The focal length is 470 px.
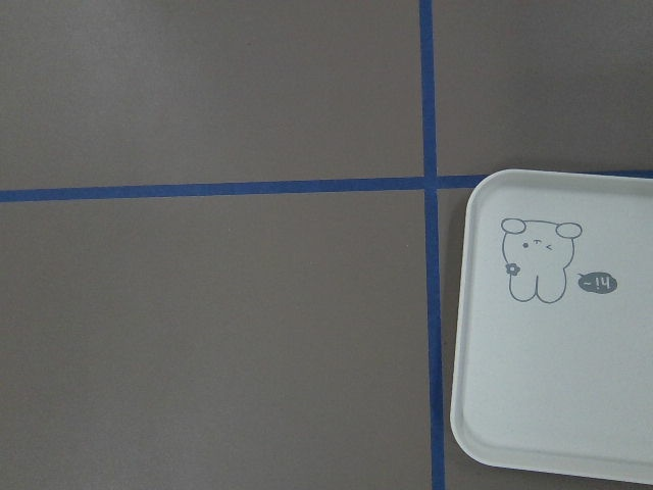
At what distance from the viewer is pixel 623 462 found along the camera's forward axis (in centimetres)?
35.1

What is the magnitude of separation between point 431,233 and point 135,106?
266mm

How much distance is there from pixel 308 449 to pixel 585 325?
0.233 meters

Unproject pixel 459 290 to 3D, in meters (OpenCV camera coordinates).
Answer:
(0.103, 0.033, 0.368)

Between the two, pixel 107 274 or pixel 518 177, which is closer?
pixel 518 177

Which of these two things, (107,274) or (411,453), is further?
(107,274)

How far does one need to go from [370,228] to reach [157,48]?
0.769 ft

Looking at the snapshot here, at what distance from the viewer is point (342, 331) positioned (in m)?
0.375

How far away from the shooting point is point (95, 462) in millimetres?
387

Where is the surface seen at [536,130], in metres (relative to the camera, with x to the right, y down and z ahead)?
(0.163, -0.091, 0.369)

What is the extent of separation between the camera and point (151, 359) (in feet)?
1.272

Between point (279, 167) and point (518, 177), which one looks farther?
point (279, 167)

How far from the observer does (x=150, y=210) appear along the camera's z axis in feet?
1.290

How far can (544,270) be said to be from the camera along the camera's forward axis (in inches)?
14.24

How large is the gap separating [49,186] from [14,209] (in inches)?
1.45

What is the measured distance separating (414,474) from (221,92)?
1.118 feet

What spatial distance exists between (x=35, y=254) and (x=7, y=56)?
0.175 m

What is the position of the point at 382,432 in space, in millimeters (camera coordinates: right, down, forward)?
(43, 143, 369)

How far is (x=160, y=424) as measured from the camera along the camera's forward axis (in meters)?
0.384

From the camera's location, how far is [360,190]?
379 mm

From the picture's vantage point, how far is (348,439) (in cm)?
37.1
